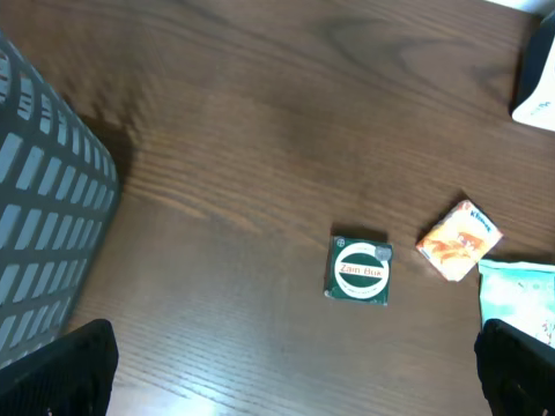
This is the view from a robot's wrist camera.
Prompt: tcp to the grey basket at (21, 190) along the approach axis, how far
Roughly is fine.
Response: 13 cm

Prompt: tcp to the orange packet along the approach axis, how far
Roughly is fine.
Response: 27 cm

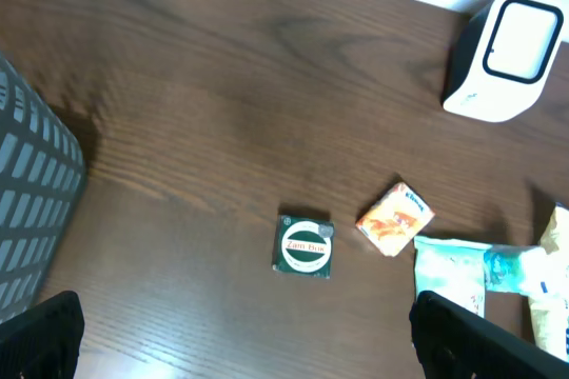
Prompt: tcp to the orange packet along the approach axis, how far
Roughly is fine.
Response: 27 cm

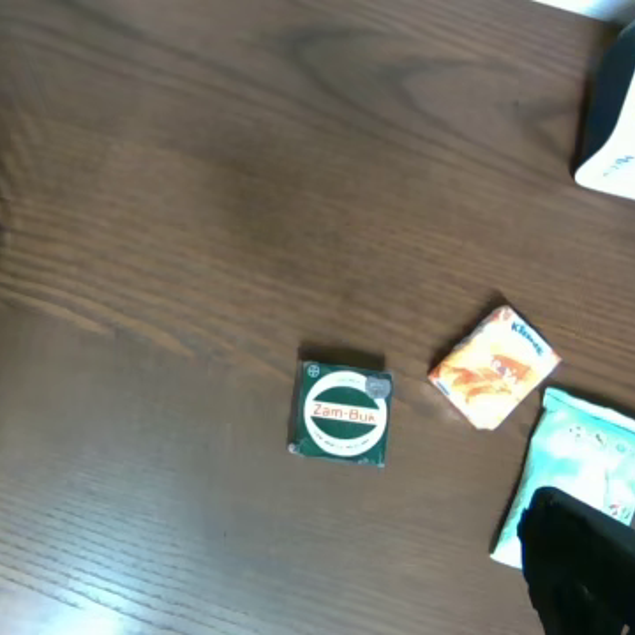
Prompt: tcp to the orange packet at (501, 362) along the approach axis, how far
Roughly is fine.
Response: 27 cm

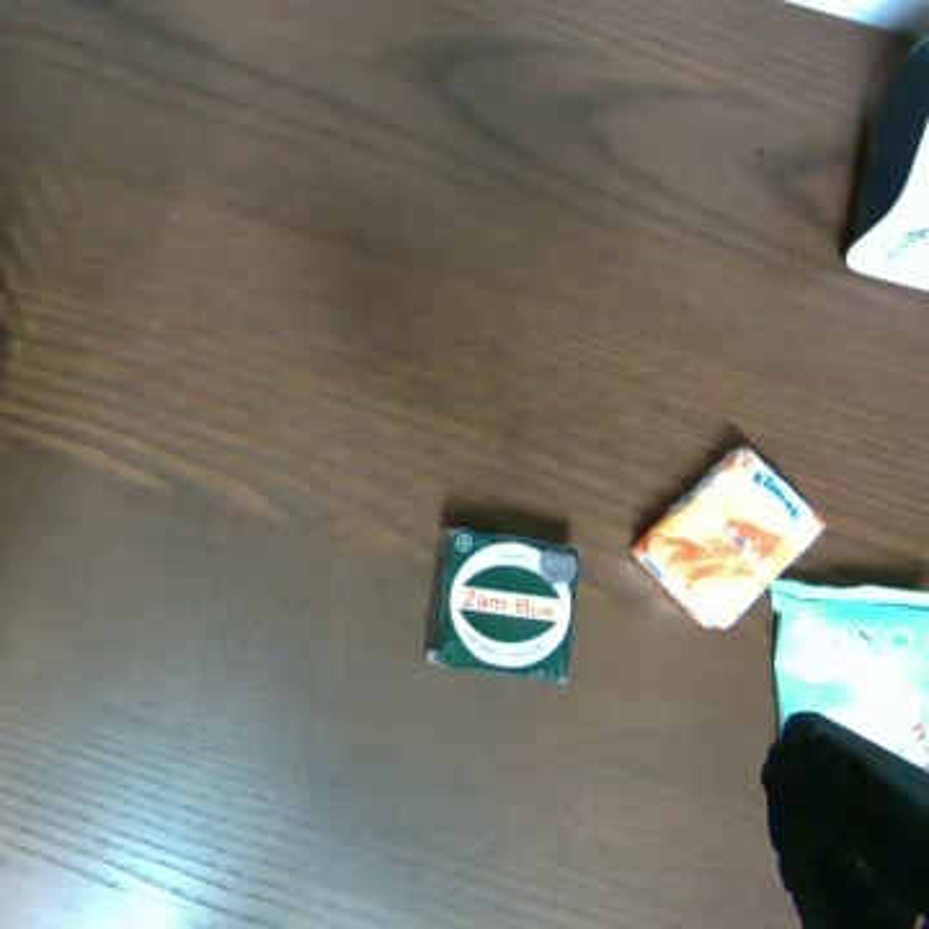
Prompt: tcp to the orange packet at (739, 530) along the approach axis, how far
Roughly is fine.
Response: 27 cm

